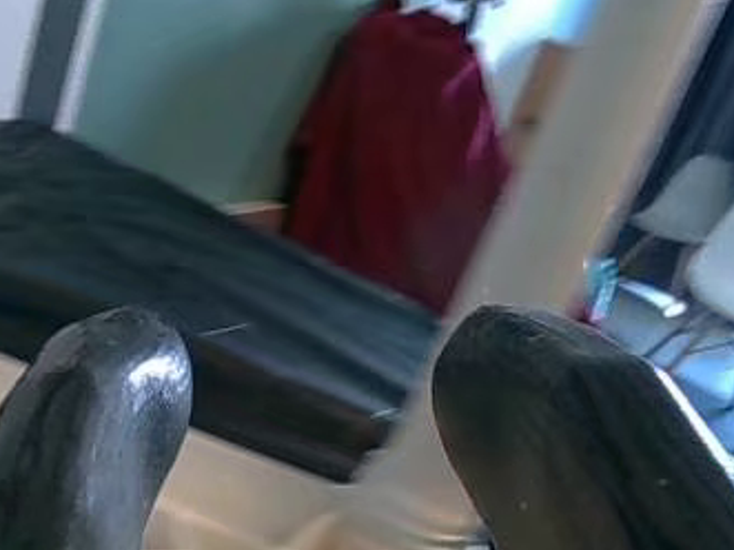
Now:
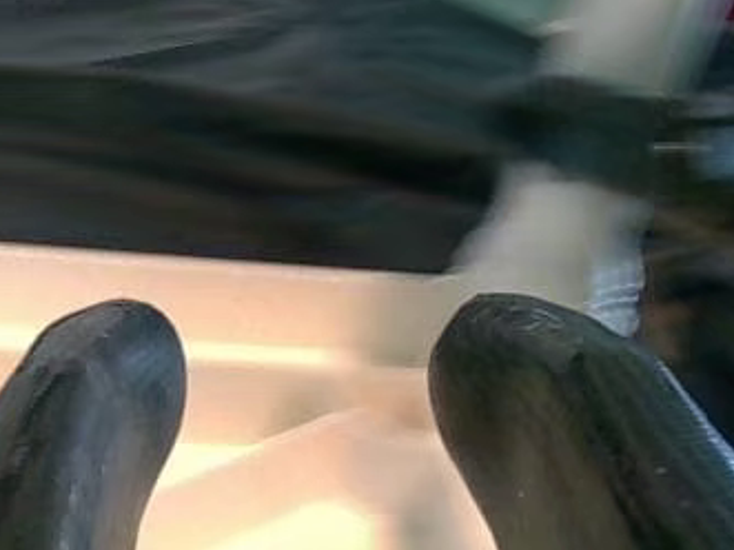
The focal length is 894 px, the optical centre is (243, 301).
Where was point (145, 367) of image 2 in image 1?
on the gripper
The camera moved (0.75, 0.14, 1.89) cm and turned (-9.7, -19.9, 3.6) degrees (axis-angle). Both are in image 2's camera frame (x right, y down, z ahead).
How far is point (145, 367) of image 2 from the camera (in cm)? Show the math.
Same point in image 1: it moves with the camera, so can't triangulate
Depth ≈ 8.5 cm
